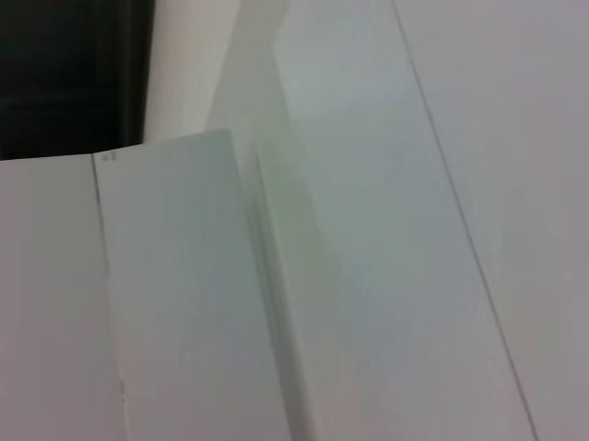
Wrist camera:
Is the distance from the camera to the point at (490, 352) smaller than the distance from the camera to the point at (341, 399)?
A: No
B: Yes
B
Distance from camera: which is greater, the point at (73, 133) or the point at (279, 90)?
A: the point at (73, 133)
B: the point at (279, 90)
A
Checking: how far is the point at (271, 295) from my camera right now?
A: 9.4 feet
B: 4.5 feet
B
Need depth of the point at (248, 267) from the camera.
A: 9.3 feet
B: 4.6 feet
B
